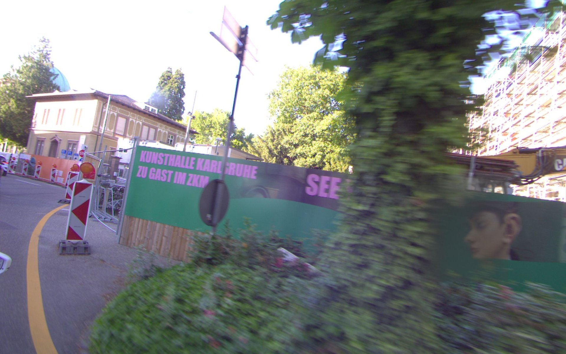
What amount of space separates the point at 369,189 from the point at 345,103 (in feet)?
2.05

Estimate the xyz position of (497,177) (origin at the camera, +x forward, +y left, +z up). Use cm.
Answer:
(571, -419, 14)

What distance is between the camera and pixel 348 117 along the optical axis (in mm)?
2249

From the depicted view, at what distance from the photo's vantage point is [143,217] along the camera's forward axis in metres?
5.98

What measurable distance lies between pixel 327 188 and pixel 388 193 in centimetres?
303

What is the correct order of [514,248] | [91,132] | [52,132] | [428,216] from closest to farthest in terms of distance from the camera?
[428,216] < [514,248] < [91,132] < [52,132]

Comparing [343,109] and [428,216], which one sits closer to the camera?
[428,216]

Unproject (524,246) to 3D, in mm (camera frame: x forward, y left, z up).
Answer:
(4136, -3420, -842)

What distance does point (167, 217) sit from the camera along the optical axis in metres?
5.79

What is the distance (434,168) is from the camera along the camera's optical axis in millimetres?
1947

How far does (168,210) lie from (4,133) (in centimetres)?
5374

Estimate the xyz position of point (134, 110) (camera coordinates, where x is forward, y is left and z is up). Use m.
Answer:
(39.51, 20.36, 9.70)

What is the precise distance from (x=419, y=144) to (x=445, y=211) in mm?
478

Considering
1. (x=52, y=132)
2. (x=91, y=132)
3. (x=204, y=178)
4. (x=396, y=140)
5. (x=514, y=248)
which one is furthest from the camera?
(x=52, y=132)

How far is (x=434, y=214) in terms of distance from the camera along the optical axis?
194cm

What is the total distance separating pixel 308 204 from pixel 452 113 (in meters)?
3.30

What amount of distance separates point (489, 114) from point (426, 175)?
0.60m

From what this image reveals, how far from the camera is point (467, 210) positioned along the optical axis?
1.78m

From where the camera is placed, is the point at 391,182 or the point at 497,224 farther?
the point at 497,224

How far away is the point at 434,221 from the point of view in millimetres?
1924

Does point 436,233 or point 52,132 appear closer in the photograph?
point 436,233

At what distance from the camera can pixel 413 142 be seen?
6.71 ft

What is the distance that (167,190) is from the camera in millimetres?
5897
